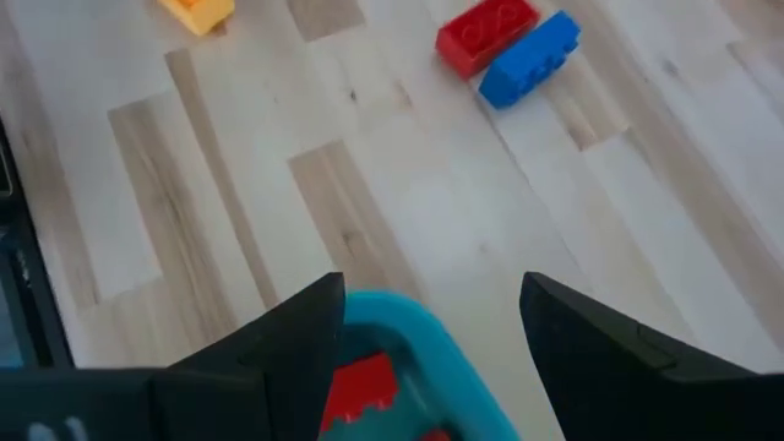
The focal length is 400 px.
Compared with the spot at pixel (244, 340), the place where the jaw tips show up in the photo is higher.
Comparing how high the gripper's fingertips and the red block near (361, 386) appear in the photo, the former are higher.
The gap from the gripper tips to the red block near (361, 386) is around 10.1 centimeters.
